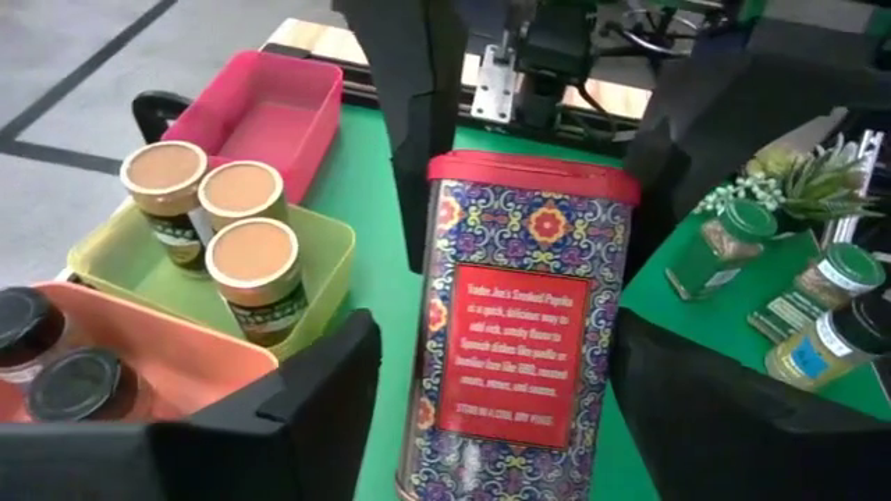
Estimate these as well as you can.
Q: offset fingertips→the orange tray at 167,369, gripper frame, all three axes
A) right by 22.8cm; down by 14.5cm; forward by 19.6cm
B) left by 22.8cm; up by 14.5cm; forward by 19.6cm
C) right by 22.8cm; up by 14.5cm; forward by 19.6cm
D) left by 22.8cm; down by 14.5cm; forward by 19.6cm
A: D) left by 22.8cm; down by 14.5cm; forward by 19.6cm
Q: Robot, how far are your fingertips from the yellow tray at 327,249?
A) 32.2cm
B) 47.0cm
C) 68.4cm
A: A) 32.2cm
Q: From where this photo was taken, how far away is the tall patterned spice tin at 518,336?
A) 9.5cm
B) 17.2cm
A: A) 9.5cm
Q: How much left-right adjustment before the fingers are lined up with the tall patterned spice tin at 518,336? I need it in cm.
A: Right by 0.4cm
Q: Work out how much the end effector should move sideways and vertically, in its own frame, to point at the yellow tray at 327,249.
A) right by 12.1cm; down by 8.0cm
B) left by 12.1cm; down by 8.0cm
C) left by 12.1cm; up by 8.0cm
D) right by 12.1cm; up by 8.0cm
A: B) left by 12.1cm; down by 8.0cm
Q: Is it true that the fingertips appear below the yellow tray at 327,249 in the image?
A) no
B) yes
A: B) yes
